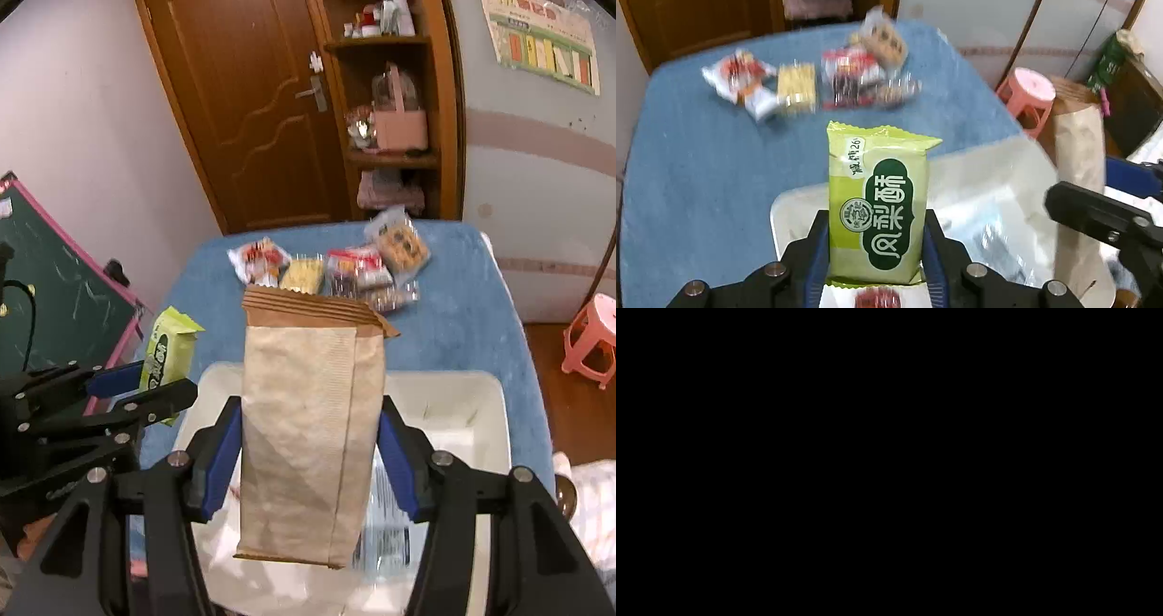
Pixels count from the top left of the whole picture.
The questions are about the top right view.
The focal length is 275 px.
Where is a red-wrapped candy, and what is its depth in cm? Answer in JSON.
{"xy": [877, 306], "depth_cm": 23.6}
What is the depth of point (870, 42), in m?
0.45
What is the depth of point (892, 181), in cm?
11.3
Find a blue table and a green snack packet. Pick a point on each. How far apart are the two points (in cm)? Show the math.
Blue table: pixel (695, 168), depth ≈ 33.6 cm
Green snack packet: pixel (880, 208), depth ≈ 11.1 cm
Gap in the image plane ≈ 25.6 cm
Depth gap = 33.6 − 11.1 = 22.5 cm
Total distance = √(gap in the image plane² + depth gap²) = √(25.6² + 22.5²) = 34.1 cm
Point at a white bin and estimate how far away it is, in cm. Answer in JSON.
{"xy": [793, 208], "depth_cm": 27.1}
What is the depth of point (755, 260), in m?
0.28
